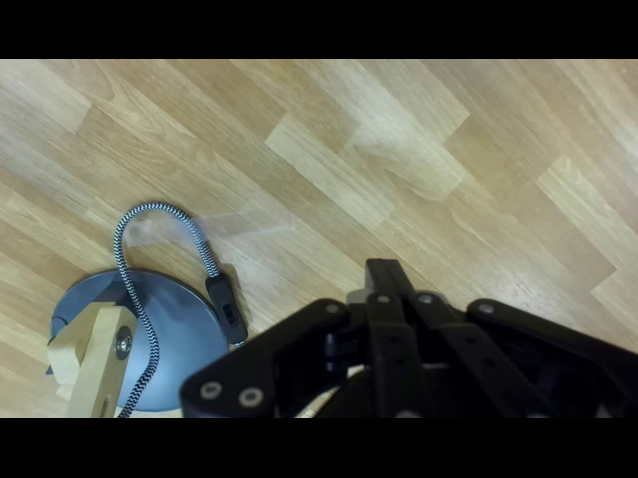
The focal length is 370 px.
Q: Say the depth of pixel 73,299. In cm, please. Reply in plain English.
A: The depth is 28.9 centimetres.
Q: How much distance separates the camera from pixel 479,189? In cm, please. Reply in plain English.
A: The camera is 27.2 centimetres from pixel 479,189.
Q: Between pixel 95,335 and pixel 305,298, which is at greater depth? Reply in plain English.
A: Pixel 305,298 is further.
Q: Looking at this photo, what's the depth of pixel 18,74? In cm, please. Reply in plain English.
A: Close to 23.3 centimetres.
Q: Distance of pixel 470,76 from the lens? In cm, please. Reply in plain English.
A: Estimated at 24.2 centimetres.
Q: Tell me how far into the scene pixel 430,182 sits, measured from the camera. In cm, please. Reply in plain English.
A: 26.9 centimetres from the camera.
